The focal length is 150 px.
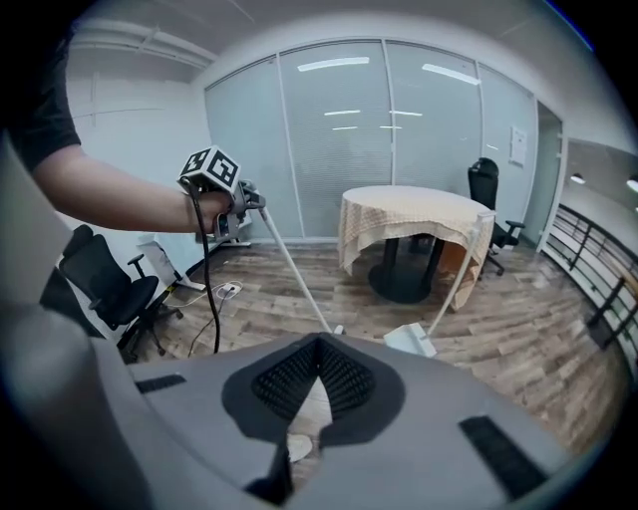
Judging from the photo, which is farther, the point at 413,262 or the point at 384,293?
the point at 413,262

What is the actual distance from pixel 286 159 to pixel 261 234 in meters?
1.101

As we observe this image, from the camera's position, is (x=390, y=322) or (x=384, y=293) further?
(x=384, y=293)

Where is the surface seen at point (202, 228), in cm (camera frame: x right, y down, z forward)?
(-18.8, -4.8, 20.3)

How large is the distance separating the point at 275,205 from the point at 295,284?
42.86 inches

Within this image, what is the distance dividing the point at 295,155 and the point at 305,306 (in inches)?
60.67

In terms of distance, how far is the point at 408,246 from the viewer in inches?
62.16

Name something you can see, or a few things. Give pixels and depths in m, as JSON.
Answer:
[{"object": "dustpan", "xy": [411, 341], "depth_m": 0.767}]

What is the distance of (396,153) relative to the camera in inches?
49.26

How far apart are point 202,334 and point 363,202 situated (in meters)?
1.450

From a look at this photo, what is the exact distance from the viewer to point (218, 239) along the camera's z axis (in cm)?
23.5

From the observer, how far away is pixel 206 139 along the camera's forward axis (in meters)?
1.382

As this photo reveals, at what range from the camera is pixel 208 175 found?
0.574ft

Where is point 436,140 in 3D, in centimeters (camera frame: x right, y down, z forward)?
(118.0, -120.2, 106.6)

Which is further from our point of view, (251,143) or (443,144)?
(251,143)

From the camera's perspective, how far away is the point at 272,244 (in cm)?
210.8

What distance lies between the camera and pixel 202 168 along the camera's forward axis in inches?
6.51

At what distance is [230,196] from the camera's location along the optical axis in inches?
8.78
